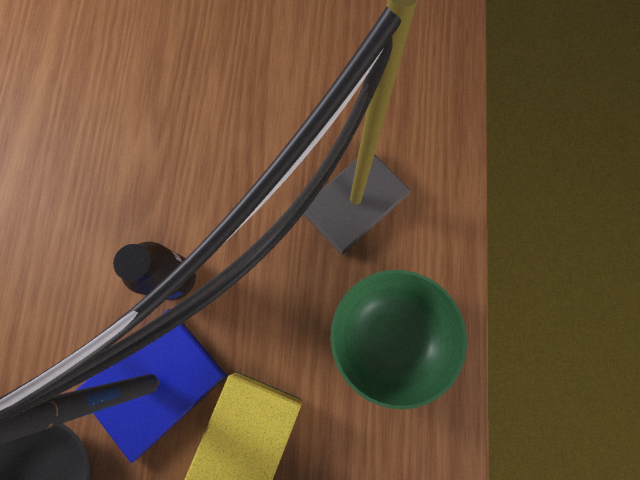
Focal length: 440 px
Query: Give me the range from the camera to the bowl at (398, 339).
Result: 436 mm
Query: How wide must the gripper open to fit around the bowl at (398, 339)?
Result: 120 mm
